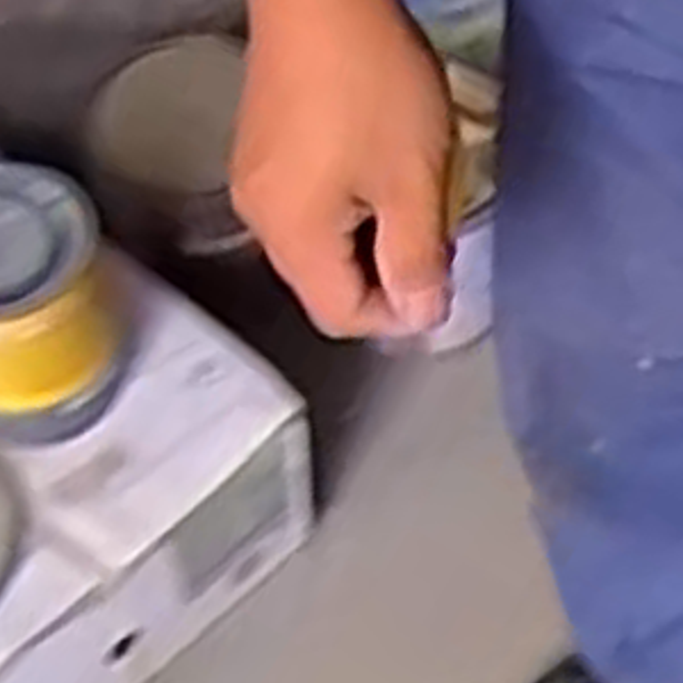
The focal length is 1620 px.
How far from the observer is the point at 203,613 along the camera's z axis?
1.103m

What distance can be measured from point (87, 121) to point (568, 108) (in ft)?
2.176

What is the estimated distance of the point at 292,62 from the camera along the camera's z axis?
494mm

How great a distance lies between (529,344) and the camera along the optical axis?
2.366ft

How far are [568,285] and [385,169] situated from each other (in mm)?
195

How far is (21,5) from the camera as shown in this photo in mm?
1153

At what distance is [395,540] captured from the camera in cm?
115.1

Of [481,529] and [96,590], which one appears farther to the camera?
[481,529]

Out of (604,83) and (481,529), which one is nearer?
(604,83)

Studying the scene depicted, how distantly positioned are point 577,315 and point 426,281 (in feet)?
0.563

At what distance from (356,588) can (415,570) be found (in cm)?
4.4

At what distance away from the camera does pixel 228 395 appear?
1.037 meters

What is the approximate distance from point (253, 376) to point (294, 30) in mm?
561

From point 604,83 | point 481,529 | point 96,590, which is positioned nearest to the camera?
point 604,83

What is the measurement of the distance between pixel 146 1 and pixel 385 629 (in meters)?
0.509

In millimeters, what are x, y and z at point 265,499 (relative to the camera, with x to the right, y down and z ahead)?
(-50, 104, 1058)

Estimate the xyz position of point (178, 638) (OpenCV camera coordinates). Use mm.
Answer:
(-111, 202, 1089)

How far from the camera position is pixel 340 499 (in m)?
1.160

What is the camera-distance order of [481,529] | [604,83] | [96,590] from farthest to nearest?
[481,529] > [96,590] > [604,83]

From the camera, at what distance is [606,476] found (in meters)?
0.801

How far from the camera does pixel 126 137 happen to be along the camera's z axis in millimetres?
1236

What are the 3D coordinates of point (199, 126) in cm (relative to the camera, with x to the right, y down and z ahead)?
(-11.3, -16.9, 129.2)
